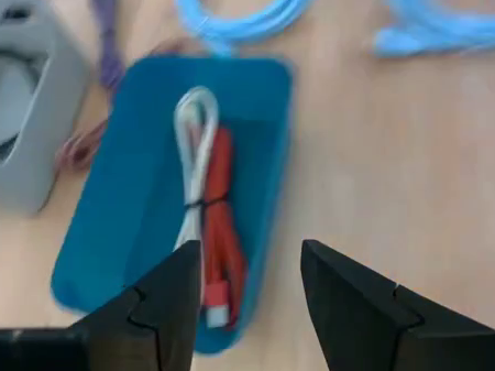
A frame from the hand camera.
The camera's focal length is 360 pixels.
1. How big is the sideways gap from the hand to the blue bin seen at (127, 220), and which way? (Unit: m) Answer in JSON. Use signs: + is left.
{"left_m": 0.080}
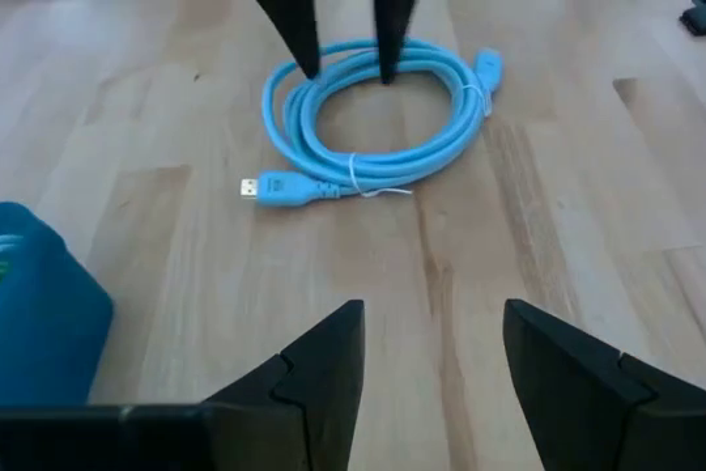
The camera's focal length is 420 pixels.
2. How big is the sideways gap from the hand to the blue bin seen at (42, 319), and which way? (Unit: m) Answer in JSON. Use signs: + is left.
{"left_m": 0.149}
